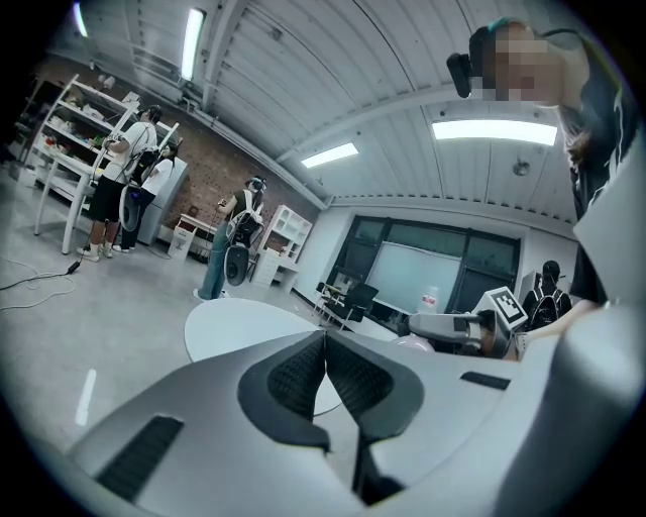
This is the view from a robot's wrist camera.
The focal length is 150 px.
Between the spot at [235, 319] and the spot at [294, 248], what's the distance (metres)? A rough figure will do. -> 3.8 metres
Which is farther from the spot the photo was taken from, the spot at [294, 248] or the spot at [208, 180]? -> the spot at [294, 248]
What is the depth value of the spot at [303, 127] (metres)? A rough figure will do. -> 2.1 metres
